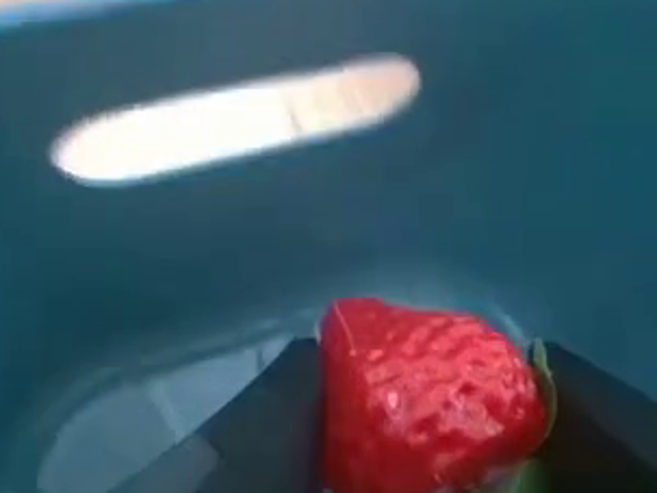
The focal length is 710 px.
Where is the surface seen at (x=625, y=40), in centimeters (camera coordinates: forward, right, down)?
(12.0, 5.1, -3.6)

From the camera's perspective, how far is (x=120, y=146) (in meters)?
0.207

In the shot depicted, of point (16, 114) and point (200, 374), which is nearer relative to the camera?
point (16, 114)

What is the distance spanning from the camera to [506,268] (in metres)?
0.190

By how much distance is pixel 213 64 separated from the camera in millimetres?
101

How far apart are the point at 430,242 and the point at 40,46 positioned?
11.5 cm

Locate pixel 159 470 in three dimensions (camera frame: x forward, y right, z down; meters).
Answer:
(0.066, -0.016, 0.021)

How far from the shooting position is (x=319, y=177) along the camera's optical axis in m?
0.141

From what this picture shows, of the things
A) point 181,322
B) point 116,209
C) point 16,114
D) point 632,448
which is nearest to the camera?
point 632,448

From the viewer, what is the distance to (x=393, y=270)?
19.3 centimetres

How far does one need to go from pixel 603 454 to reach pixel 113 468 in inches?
5.33

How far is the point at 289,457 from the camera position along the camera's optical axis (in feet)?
0.249

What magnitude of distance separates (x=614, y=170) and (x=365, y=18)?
7.0cm

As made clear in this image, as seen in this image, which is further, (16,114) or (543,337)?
(543,337)

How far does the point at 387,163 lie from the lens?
0.144m

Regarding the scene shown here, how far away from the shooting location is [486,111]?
5.30 inches

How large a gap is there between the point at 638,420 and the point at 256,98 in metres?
0.166

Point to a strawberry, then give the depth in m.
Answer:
(419, 409), 0.086 m
